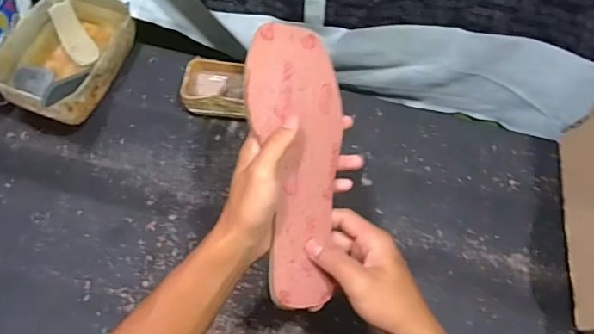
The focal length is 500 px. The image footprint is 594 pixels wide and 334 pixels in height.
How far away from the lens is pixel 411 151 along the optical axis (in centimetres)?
66.1

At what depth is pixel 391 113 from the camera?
67.4 cm

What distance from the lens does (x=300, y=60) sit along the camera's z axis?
43.1cm

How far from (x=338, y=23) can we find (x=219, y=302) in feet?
1.76

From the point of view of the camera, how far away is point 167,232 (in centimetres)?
60.2

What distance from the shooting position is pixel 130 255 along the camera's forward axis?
0.59m

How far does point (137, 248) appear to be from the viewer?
593 millimetres

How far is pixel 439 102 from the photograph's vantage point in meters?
1.00

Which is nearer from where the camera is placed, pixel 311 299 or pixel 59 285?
pixel 311 299

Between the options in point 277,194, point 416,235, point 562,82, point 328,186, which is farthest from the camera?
point 562,82

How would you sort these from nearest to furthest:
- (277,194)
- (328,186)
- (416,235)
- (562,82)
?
(277,194)
(328,186)
(416,235)
(562,82)

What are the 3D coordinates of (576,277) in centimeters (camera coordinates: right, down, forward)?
(29.1, 11.5, 52.2)

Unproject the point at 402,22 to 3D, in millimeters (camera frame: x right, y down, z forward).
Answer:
(171, -233, 811)

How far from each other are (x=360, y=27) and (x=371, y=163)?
11.09 inches

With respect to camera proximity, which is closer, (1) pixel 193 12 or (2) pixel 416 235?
(2) pixel 416 235

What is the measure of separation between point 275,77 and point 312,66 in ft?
0.12

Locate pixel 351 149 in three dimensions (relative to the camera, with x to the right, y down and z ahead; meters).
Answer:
(0.072, -0.023, 0.657)

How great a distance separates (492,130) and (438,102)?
1.063 ft

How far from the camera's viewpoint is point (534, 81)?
2.994 feet

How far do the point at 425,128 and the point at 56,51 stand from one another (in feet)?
1.72

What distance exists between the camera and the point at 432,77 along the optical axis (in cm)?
93.4

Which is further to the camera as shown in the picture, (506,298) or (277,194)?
(506,298)

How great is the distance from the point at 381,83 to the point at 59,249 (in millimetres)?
622
